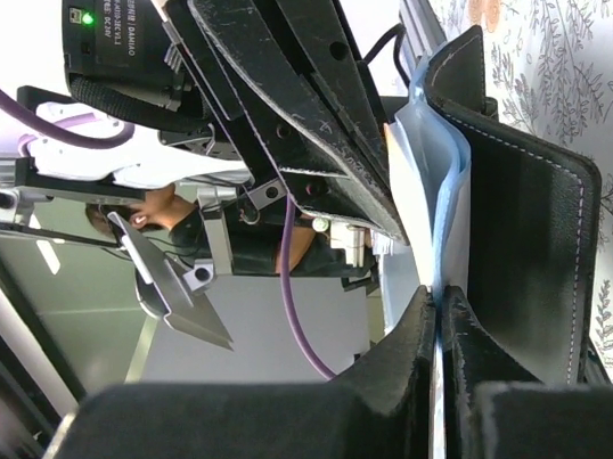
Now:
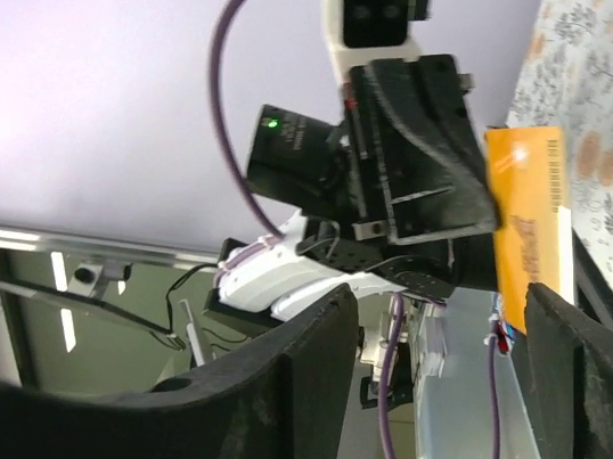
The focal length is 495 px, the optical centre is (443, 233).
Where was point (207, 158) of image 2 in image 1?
hidden
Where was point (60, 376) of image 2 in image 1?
[53, 297]
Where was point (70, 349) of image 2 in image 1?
[55, 271]
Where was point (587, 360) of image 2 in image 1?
on the gripper
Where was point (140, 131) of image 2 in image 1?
[3, 31]
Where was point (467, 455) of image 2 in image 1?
hidden
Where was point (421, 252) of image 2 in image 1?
hidden
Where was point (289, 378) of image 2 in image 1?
on the gripper
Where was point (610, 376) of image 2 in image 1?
on the gripper
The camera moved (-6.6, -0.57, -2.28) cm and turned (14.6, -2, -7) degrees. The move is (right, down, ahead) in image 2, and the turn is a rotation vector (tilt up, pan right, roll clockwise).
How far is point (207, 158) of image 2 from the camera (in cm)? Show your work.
In image 1: hidden, so can't triangulate
Depth by eye ≈ 72.4 cm
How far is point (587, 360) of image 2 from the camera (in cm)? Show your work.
In image 1: it moves with the camera, so can't triangulate
Depth by eye ≈ 8.7 cm
